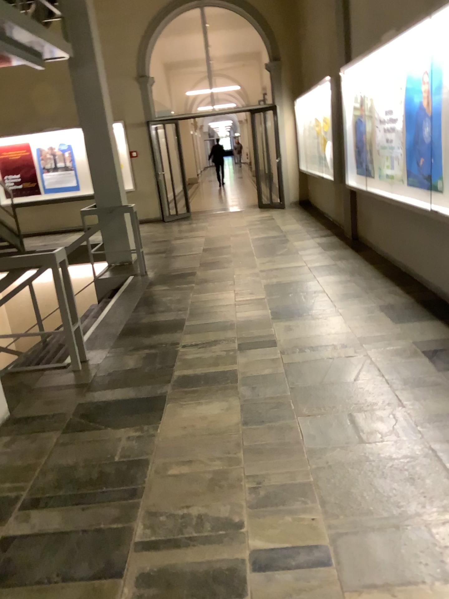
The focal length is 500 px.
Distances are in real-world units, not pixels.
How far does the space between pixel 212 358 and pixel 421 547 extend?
2.04 metres

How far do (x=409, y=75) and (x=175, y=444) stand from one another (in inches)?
141

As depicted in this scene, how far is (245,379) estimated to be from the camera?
127 inches

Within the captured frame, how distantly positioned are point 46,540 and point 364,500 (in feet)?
4.32

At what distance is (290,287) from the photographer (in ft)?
16.3

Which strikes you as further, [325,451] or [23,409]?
[23,409]

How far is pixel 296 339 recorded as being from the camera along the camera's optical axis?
12.3 ft

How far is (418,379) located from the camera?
2934 millimetres

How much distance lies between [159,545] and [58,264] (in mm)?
2177

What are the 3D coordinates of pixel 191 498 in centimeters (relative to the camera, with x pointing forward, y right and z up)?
(217, -15, -88)

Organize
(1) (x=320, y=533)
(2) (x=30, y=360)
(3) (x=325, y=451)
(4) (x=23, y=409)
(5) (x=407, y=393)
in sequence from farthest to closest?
(2) (x=30, y=360) > (4) (x=23, y=409) > (5) (x=407, y=393) > (3) (x=325, y=451) > (1) (x=320, y=533)

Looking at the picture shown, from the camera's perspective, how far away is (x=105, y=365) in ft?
12.2

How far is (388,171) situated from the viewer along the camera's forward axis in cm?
490

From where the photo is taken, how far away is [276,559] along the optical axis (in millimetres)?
1796

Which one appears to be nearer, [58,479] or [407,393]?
[58,479]

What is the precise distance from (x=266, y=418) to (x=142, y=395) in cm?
88

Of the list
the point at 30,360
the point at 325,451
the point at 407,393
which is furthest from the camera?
the point at 30,360

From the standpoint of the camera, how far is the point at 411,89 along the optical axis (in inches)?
165

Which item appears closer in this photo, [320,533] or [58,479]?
[320,533]

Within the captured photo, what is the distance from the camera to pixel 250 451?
2459mm

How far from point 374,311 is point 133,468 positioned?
2509 millimetres

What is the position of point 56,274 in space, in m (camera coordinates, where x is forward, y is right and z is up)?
(3.47, -1.18, 0.17)

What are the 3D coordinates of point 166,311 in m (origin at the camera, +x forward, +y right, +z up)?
(4.75, -0.57, -0.13)
